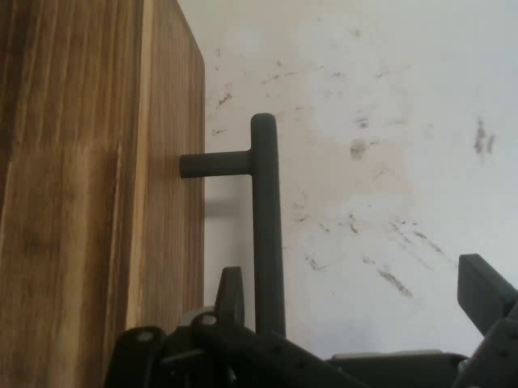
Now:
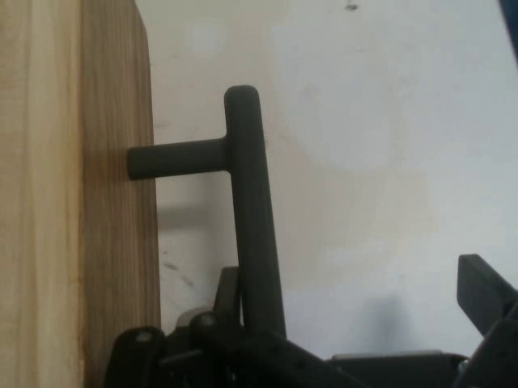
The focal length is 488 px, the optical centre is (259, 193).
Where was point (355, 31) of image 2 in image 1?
out of view
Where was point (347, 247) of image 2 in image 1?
out of view
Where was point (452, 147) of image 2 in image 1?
out of view
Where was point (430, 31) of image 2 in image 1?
out of view
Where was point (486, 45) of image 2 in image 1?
out of view
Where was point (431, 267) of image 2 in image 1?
out of view
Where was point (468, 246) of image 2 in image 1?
out of view
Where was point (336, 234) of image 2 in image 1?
out of view
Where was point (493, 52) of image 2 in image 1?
out of view
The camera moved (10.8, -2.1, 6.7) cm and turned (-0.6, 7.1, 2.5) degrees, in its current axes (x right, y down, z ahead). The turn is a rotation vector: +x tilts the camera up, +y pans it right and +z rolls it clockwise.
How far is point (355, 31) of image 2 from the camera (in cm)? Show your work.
Match in image 1: out of view, so can't triangulate
Depth ≈ 29.3 cm
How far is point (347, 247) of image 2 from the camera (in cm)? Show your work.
Match in image 1: out of view, so can't triangulate
Depth ≈ 25.7 cm
